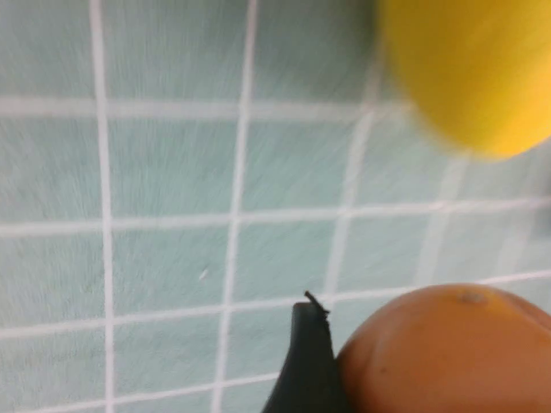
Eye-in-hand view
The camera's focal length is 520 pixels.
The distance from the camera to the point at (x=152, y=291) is 22.3 centimetres.
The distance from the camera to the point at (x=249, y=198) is 22.4 centimetres.
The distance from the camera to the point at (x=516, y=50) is 16.5 centimetres.
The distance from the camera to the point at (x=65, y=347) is 21.6 centimetres.
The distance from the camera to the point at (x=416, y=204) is 26.2 centimetres.
